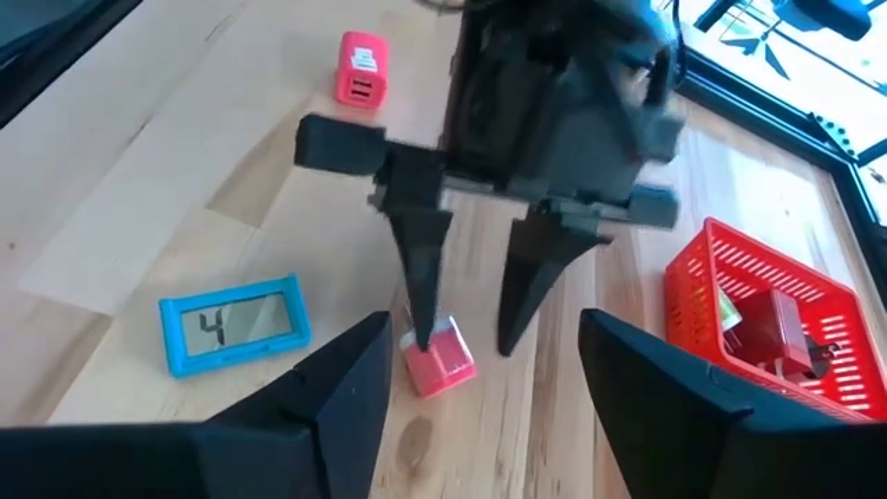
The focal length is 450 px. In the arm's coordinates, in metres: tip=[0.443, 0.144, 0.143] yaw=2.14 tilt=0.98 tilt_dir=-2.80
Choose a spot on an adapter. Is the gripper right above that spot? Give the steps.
Adapter: pixel (440, 363)
Where the gripper would land: (378, 435)
Gap right in the picture ~ 0.024 m
Gap up in the picture ~ 0.031 m
Picture right, in the arm's axes = (cos(yaw), sin(yaw)) = (cos(2.14), sin(2.14)) = (-0.539, 0.842)
Picture up, in the arm's axes = (-sin(yaw), cos(yaw)) = (-0.842, -0.539)
Move = gap right * picture right + gap up * picture up = 0.024 * (-0.539, 0.842) + 0.031 * (-0.842, -0.539) = (-0.039, 0.003) m
New position = tip + move = (0.443, 0.144) + (-0.039, 0.003) = (0.404, 0.147) m
Distance to move = sqrt((-0.039)**2 + 0.003**2) = 0.039 m
Lined up (within 0.02 m)? 0.039 >= 0.02, so no
